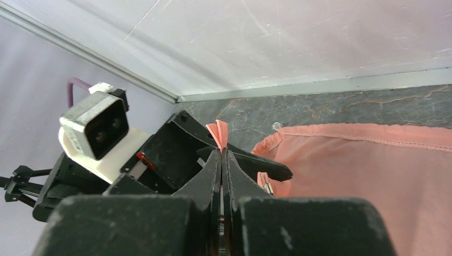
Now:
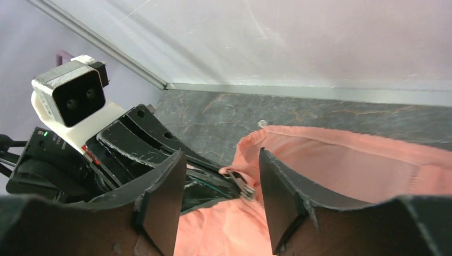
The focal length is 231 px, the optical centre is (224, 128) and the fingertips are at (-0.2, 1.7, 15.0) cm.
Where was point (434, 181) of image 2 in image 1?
out of view
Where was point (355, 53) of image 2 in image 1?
[370, 36]
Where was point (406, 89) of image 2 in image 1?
[436, 68]
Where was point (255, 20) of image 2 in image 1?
[254, 17]
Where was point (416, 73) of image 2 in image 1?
[446, 49]
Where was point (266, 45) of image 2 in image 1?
[270, 42]
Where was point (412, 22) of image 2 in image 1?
out of view
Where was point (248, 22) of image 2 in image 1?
[247, 21]
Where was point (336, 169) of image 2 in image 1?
[365, 167]
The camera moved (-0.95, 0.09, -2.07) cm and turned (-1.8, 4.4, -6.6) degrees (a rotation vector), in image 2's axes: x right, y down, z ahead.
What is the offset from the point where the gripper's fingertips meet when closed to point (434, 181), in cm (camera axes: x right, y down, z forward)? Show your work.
In image 1: out of view, so can't triangulate
Depth: about 22.2 cm
Right of the camera = (x - centre x) * depth / focal length = (434 - 224) * 22.2 / 231 = 20.2 cm
Down from the camera = (y - centre y) * depth / focal length = (181 - 128) * 22.2 / 231 = 5.1 cm
Offset = (right, down, depth) - fingertips = (20.2, 5.1, 22.2) - (-0.2, 1.7, 15.0) = (20.4, 3.4, 7.2) cm
Would the fingertips close on that exact spot? no
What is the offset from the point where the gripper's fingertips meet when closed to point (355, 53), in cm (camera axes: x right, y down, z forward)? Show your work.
In image 1: (370, 36)
Lens distortion: small
Corrected for the turn = (370, 36) rotated by (1.8, -4.4, 6.6) degrees = (357, 48)
Disparity in y = 48 - 53 = -5 px, too small to triangulate
Depth: about 28.1 cm
Right of the camera: about 16.1 cm
Down from the camera: about -9.2 cm
Offset = (right, down, depth) - fingertips = (16.1, -9.2, 28.1) - (-0.2, 1.7, 15.0) = (16.3, -10.9, 13.1) cm
Would the fingertips close on that exact spot? no
